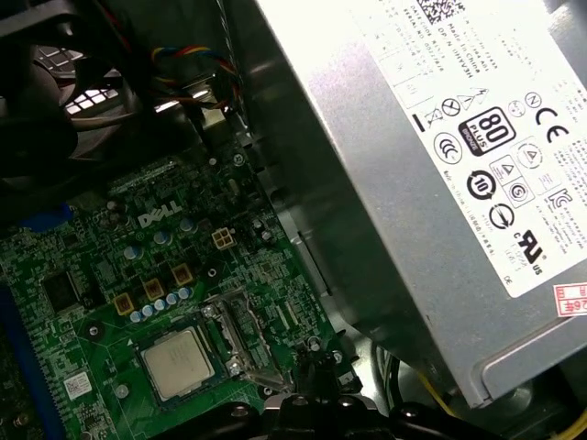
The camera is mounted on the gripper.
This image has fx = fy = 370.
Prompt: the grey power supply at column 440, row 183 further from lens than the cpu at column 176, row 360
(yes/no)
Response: no

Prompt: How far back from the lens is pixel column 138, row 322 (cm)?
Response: 20.3

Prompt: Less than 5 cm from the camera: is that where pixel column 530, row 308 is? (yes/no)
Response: no

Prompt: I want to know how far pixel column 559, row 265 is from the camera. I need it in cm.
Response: 8.0

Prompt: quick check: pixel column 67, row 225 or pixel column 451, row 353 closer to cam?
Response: pixel column 451, row 353

